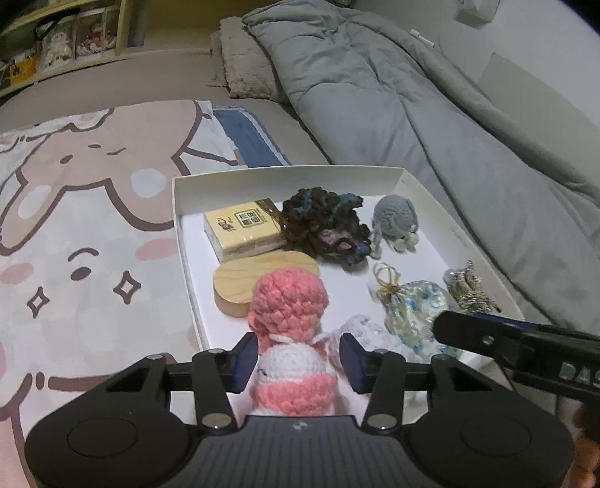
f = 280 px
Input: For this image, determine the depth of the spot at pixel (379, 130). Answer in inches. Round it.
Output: 16
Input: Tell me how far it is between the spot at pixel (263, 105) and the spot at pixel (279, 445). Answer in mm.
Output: 697
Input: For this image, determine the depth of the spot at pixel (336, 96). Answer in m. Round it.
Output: 0.46
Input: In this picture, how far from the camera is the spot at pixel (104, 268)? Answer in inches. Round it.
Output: 9
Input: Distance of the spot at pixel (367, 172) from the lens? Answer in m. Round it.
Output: 0.35
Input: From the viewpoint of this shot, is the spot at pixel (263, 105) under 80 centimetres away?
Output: yes
